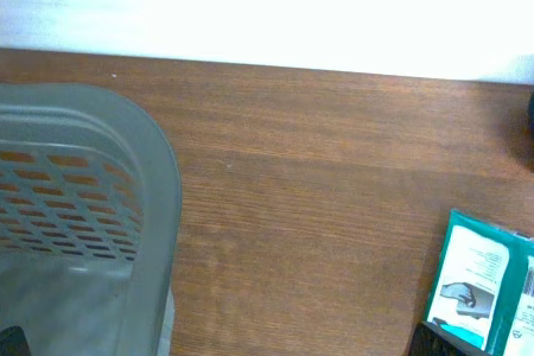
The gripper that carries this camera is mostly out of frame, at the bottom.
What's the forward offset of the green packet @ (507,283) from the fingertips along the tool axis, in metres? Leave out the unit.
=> 0.264
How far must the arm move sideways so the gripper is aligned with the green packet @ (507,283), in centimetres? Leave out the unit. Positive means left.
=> -30.6
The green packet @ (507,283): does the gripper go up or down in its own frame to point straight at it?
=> down
